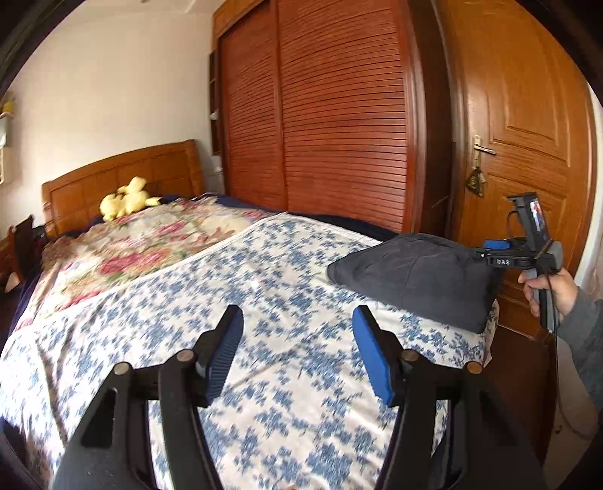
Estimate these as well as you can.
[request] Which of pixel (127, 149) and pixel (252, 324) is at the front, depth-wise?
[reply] Pixel (252, 324)
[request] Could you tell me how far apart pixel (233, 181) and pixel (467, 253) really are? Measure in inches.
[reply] About 62.6 inches
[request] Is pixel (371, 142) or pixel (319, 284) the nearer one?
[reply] Pixel (319, 284)
